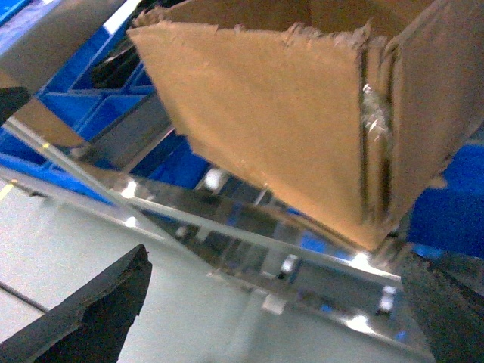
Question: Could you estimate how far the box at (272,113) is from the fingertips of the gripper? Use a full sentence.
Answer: The box at (272,113) sits 15.0 cm from the gripper's fingertips.

